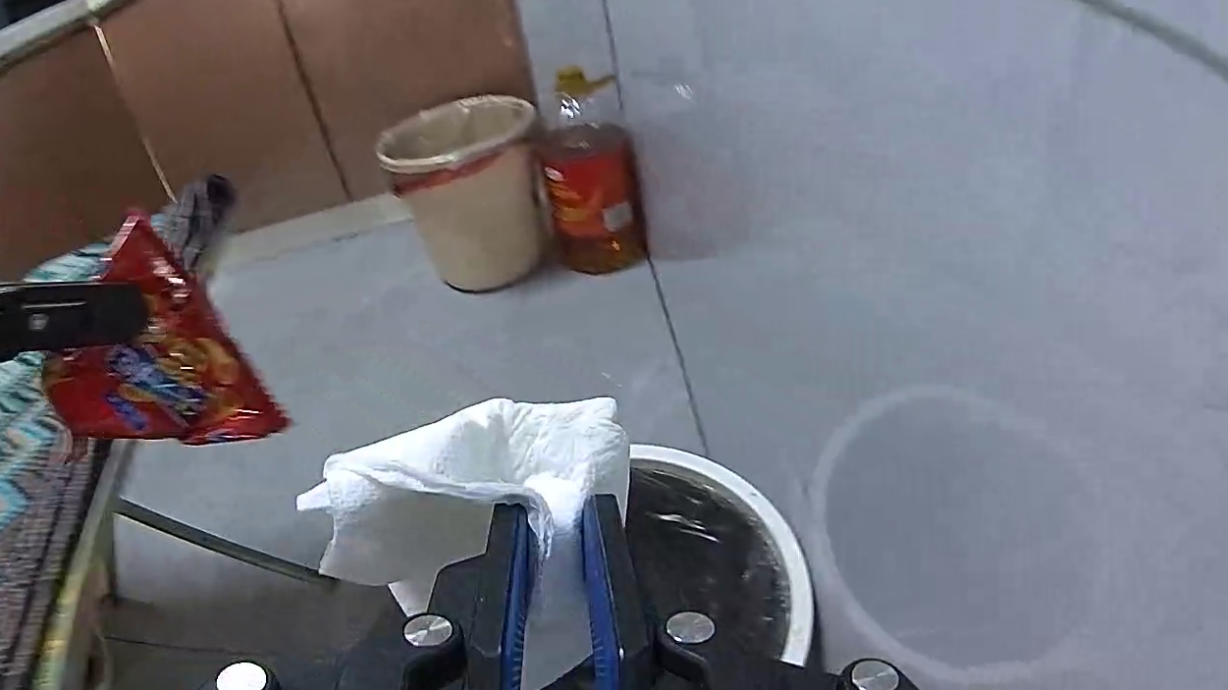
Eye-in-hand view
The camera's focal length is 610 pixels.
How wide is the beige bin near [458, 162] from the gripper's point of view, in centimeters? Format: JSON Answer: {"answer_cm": 21.9}
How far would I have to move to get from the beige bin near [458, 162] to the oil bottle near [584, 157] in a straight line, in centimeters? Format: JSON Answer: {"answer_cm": 19.8}
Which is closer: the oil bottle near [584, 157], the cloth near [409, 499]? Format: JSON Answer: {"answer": "cloth"}
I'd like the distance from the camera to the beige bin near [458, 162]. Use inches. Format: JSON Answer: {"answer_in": 34.6}
